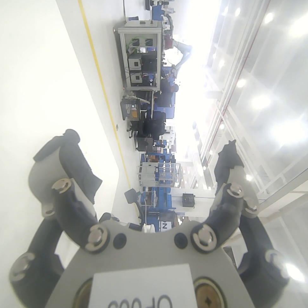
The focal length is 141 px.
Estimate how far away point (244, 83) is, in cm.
511.7
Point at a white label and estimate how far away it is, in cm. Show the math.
Position in the image: (141, 286)
Endpoints: (91, 286), (193, 286)
Span in pixels = 193 - 91 = 102 px
Real span ≈ 4.0 cm
Distance = focal length · real span / span in pixels = 141 · 4.0 / 102 = 5.5 cm
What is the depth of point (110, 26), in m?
2.400
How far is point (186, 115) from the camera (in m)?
6.737
